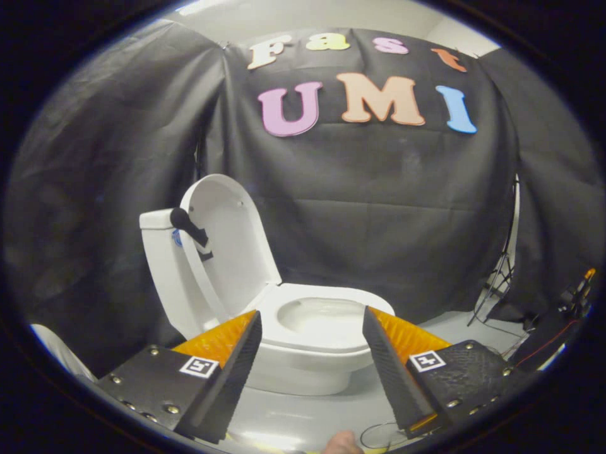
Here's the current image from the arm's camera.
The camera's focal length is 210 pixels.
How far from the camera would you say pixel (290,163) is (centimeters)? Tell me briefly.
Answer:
The z-distance from the camera to pixel (290,163) is 87.4 centimeters.
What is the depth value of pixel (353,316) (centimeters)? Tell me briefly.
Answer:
Along the camera's viewing axis, pixel (353,316) is 53.6 centimeters out.
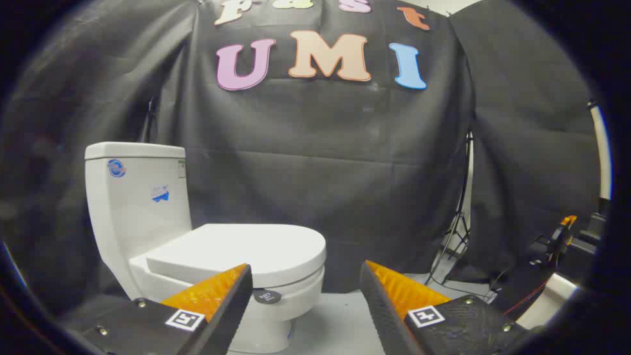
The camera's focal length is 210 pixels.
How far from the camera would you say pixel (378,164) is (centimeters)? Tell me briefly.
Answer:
The z-distance from the camera to pixel (378,164) is 83.8 centimeters.
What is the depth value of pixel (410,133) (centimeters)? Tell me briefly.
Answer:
Along the camera's viewing axis, pixel (410,133) is 82.5 centimeters out.
